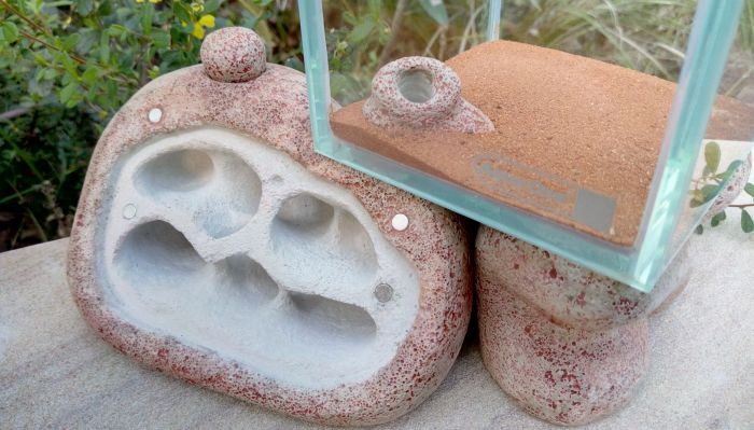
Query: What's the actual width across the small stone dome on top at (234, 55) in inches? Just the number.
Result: 0.8
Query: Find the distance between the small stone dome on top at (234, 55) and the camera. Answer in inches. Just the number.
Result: 14.1
